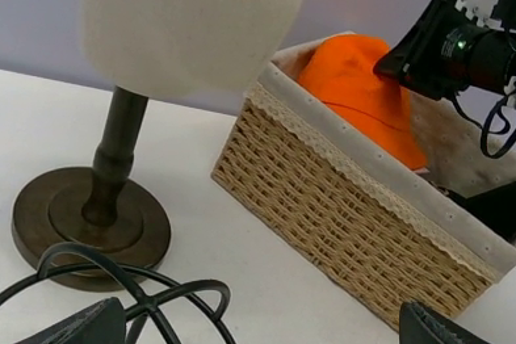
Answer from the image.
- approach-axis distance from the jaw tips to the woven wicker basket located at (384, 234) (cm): 30.1
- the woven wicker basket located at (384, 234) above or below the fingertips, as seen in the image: above
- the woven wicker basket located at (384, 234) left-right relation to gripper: right
